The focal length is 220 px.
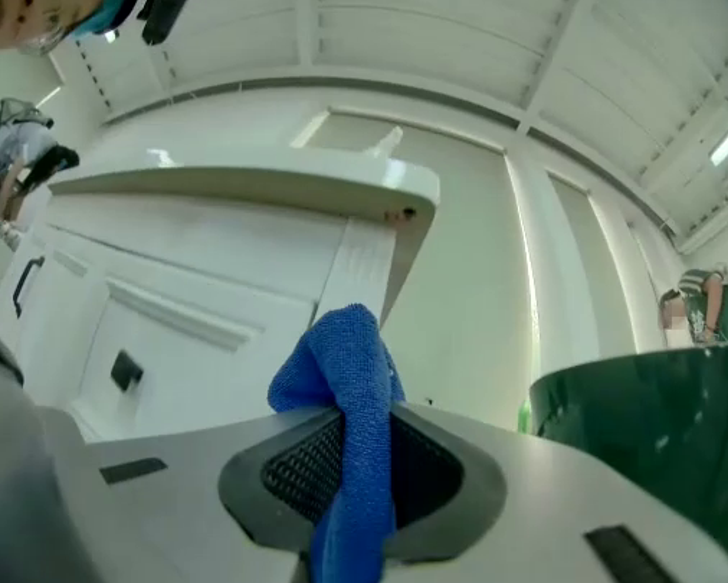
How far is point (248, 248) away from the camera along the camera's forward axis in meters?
0.195

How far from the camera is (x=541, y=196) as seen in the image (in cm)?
116.6

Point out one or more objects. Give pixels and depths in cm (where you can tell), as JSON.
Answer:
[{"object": "corner post", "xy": [363, 269], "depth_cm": 19.1}, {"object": "cloth", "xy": [340, 362], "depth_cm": 9.3}, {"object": "bin", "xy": [655, 421]}]

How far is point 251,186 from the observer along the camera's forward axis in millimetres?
204

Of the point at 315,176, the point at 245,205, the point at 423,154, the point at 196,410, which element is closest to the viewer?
the point at 196,410

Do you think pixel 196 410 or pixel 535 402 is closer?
pixel 196 410

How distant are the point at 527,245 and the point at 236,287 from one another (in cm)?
150.4

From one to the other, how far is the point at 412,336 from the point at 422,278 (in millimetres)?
271

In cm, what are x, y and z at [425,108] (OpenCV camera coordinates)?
(53.8, -163.7, 157.1)

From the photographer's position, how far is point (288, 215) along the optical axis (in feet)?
0.704

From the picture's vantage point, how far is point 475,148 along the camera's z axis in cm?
155.5

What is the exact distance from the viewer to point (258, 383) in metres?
0.147

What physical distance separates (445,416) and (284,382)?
3.16 inches

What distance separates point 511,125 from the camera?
1.528m

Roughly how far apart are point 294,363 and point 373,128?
1.905 m

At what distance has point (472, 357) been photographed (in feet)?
2.707

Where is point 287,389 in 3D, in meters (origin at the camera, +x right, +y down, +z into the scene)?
(-0.041, 0.051, 0.105)

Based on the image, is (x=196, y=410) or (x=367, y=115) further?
(x=367, y=115)
